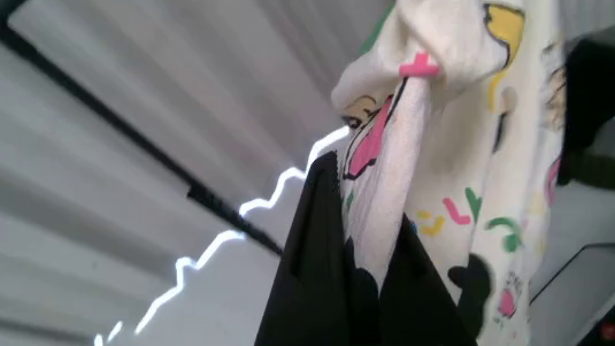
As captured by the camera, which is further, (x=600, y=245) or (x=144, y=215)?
(x=144, y=215)

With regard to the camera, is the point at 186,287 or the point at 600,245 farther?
the point at 186,287

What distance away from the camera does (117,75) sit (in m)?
1.01

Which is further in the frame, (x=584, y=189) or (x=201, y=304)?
(x=201, y=304)

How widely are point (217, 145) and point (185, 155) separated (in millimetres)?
113

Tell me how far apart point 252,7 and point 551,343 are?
3.651 ft

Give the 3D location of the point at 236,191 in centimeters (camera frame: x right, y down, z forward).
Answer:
(-27.7, 7.3, 145.4)

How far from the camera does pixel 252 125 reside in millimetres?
1333

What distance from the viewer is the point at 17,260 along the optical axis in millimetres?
1135

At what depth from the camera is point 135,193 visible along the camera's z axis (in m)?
1.23

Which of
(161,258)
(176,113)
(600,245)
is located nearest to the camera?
(600,245)

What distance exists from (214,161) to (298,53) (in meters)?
0.48

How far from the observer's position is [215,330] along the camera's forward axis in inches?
49.99

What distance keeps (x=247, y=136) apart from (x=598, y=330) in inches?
43.21

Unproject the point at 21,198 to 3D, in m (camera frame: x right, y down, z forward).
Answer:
(-0.811, 0.072, 1.050)

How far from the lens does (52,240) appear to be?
1.16 meters

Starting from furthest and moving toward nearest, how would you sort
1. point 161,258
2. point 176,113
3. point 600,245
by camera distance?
point 161,258, point 176,113, point 600,245

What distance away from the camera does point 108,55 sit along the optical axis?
3.182ft

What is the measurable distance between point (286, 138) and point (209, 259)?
21.71 inches

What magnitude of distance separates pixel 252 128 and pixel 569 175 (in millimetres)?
984

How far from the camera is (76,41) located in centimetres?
90.9

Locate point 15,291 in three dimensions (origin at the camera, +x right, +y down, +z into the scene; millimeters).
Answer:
(-935, 380, 1184)

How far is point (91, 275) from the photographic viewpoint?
1.29 m
